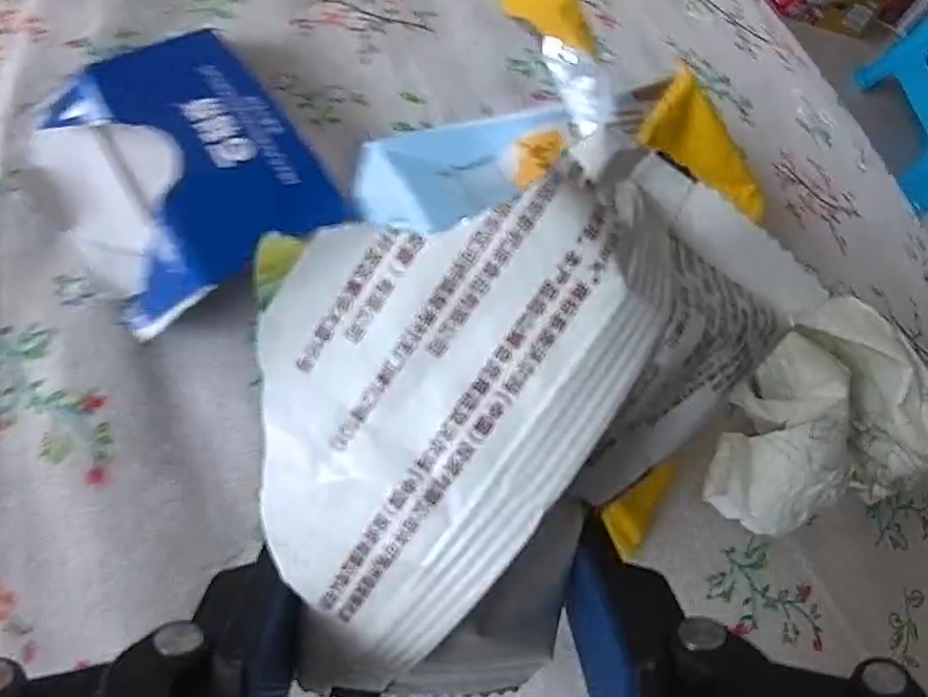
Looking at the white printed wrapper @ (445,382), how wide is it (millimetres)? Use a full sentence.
The white printed wrapper @ (445,382) has a width of 47 millimetres.

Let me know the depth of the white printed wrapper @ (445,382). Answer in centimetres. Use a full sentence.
The camera is separated from the white printed wrapper @ (445,382) by 7.9 centimetres.

